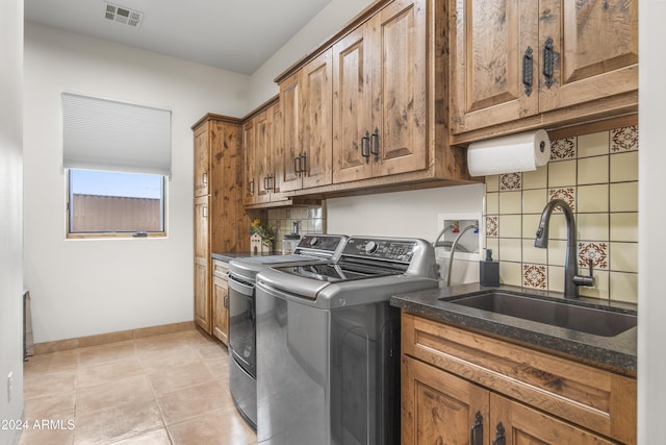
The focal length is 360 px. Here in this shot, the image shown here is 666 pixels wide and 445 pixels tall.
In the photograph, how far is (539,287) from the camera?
150cm

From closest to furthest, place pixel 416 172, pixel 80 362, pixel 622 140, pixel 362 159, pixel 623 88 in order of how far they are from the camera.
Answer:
pixel 623 88 → pixel 622 140 → pixel 416 172 → pixel 362 159 → pixel 80 362

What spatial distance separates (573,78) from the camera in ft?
3.74

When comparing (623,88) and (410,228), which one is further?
(410,228)

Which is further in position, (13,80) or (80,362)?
(80,362)

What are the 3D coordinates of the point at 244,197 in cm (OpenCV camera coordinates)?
(-91, -26, 369)

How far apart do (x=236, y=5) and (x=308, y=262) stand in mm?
2214

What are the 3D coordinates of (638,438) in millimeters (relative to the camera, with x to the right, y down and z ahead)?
(532, 375, 628)

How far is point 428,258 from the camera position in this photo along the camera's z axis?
173 centimetres

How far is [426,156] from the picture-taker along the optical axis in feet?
5.06

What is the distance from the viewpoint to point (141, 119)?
3.70 metres

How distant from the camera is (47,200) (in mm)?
3279

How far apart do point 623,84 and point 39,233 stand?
4146 mm

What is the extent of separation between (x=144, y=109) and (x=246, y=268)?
257 centimetres

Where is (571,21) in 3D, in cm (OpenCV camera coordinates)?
(76, -64, 115)

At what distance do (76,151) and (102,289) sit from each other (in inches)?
52.4

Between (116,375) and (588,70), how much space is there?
3401 mm

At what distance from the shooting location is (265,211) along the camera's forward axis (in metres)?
3.91

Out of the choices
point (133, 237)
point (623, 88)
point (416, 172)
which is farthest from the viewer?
point (133, 237)

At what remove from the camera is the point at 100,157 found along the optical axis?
3484 millimetres

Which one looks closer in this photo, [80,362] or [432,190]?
[432,190]

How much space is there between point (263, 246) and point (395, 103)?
230 centimetres

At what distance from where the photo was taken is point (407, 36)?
1.63m
